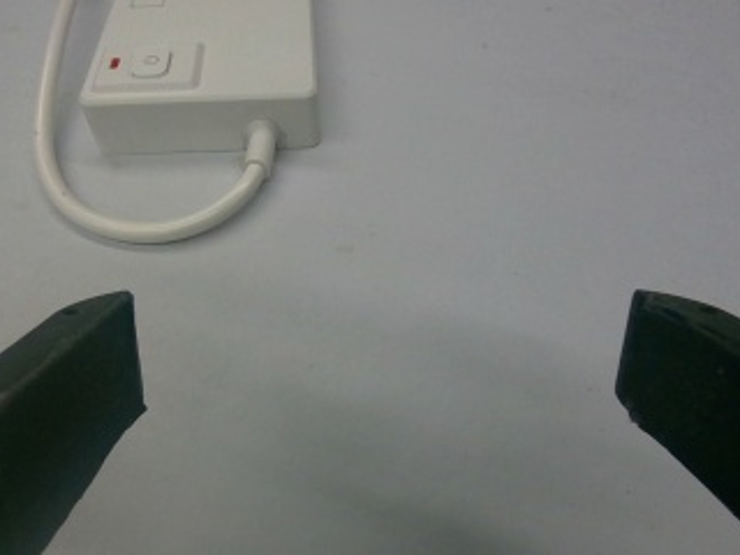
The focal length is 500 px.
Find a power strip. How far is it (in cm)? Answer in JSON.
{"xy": [202, 63], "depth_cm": 18.9}
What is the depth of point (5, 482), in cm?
5.9
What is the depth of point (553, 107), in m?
0.215
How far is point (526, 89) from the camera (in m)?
0.222
